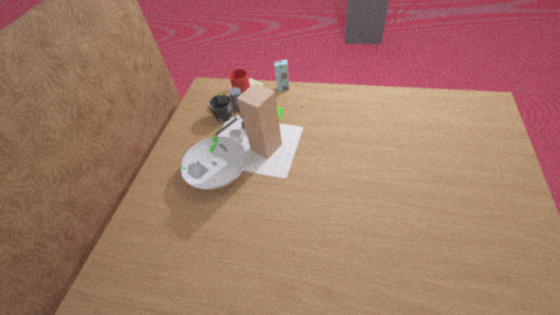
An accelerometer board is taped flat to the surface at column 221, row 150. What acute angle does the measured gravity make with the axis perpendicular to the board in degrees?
45

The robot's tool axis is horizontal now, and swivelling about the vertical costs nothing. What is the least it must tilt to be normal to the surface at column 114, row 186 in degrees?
0

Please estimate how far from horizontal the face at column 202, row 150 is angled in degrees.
51

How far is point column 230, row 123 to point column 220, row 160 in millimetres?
181

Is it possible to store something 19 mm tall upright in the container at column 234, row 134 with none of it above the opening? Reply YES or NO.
YES.

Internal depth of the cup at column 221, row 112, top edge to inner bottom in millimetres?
76

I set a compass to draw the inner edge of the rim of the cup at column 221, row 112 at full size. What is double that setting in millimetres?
82

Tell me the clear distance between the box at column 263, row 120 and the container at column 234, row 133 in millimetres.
51

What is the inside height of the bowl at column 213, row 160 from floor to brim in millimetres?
53

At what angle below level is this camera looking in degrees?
51

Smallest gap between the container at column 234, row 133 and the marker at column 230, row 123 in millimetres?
47

